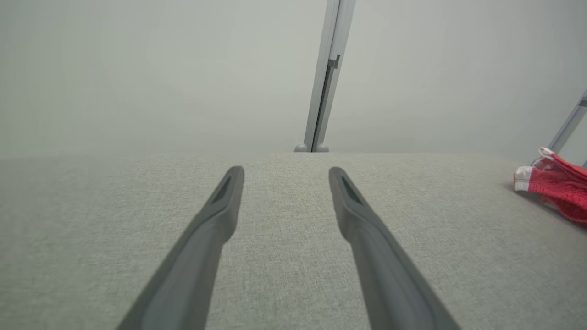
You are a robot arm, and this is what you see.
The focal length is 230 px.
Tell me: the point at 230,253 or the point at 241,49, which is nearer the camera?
the point at 230,253
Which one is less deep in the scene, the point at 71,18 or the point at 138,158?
the point at 138,158
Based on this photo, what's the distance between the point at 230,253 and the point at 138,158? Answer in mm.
approx. 229 millimetres
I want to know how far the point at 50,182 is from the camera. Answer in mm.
approx. 246 millimetres
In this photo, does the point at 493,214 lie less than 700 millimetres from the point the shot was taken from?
yes
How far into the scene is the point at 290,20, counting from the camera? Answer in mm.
approx. 519 millimetres
